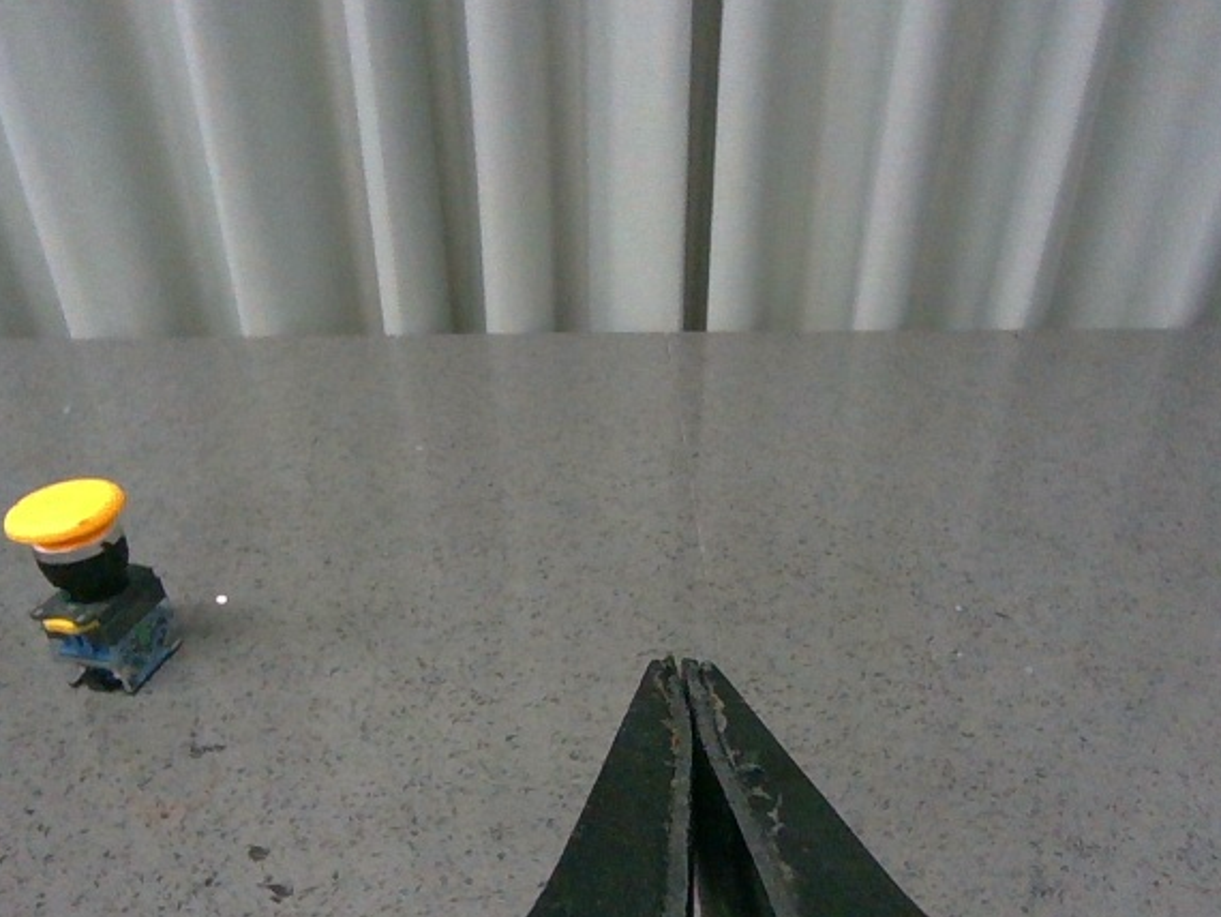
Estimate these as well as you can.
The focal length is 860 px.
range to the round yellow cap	30.4 centimetres.
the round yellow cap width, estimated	3.9 centimetres.
